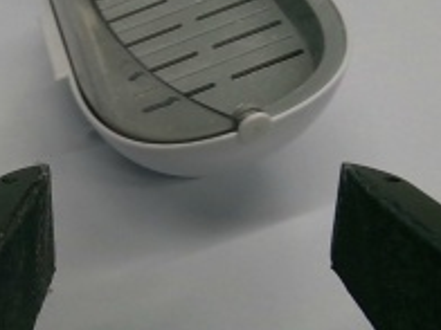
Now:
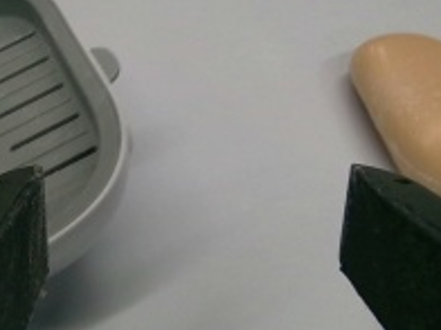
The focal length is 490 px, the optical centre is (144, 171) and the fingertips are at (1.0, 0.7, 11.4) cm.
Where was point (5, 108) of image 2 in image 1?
[203, 12]
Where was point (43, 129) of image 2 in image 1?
[244, 32]
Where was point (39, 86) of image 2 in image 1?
out of view
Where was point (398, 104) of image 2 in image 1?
out of view
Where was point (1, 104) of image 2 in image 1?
[197, 8]
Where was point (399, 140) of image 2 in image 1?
out of view
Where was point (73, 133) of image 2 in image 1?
[277, 36]
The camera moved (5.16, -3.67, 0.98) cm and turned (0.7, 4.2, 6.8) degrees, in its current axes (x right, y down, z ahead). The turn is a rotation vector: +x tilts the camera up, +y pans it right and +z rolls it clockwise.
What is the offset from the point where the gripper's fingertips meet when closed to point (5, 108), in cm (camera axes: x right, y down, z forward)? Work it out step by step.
Match in image 1: (203, 12)
Lens distortion: small
Corrected for the turn = (203, 12) rotated by (-0.7, -4.2, -6.8) degrees = (148, 16)
Shift in x = 148 − 5 = 143 px
Pixels from centre = 148 − 144 = 4 px
Depth = (focal length × move right − pixels from centre × move ahead) ÷ shift = (490 × 5.16 − 4 × 0.98) ÷ 143 = (2528.4 − 3.92) ÷ 143 = 2524.48 ÷ 143 = 17.7 cm
Right of the camera = (x − centre x) × depth ÷ focal length = (5 − 144) × 17.7 ÷ 490 = -5.0 cm
Down from the camera = (y − centre y) × depth ÷ focal length = (108 − 171) × 17.7 ÷ 490 = -2.3 cm
Offset = (right, down, depth) − fingertips = (-5.0, -2.3, 17.7) − (1.0, 0.7, 11.4) = (-6.0, -3.0, 6.3) cm
Is that point where the fingertips would close? no
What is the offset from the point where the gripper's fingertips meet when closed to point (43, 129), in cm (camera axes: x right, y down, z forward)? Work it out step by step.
Match in image 1: (244, 32)
Lens distortion: small
Corrected for the turn = (244, 32) rotated by (-0.7, -4.2, -6.8) degrees = (190, 31)
Shift in x = 190 − 43 = 147 px
Pixels from centre = 190 − 144 = 46 px
Depth = (focal length × move right − pixels from centre × move ahead) ÷ shift = (490 × 5.16 − 46 × 0.98) ÷ 147 = (2528.4 − 45.08) ÷ 147 = 2483.32 ÷ 147 = 16.9 cm
Right of the camera = (x − centre x) × depth ÷ focal length = (43 − 144) × 16.9 ÷ 490 = -3.5 cm
Down from the camera = (y − centre y) × depth ÷ focal length = (129 − 171) × 16.9 ÷ 490 = -1.4 cm
Offset = (right, down, depth) − fingertips = (-3.5, -1.4, 16.9) − (1.0, 0.7, 11.4) = (-4.5, -2.1, 5.5) cm
Is that point where the fingertips would close? no
